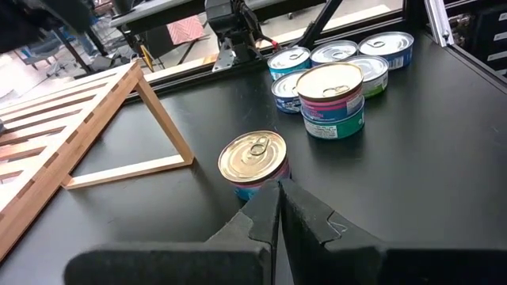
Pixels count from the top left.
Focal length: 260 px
Q: Suppose the gold lid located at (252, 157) and the silver-lidded can located at (335, 51) swapped spots. In the image, which side of the gold lid would the silver-lidded can located at (335, 51) then be on: right or left?
A. left
B. right
A: A.
Q: Suppose the silver-lidded can located at (335, 51) and the gold lid trade spots. Would the silver-lidded can located at (335, 51) then be the one farther right in the image?
A. no
B. yes
A: A.
Q: In a nearest-first ordering of the blue-labelled can located at (289, 60) and the gold lid by distance from the camera, would placing the gold lid second be wrong or correct?
A. wrong
B. correct
A: A.
Q: A helper must lay a rope straight from the camera to one object. Which requires the shortest rope, the blue-labelled can located at (289, 60) or the gold lid?
A. the blue-labelled can
B. the gold lid
A: B.
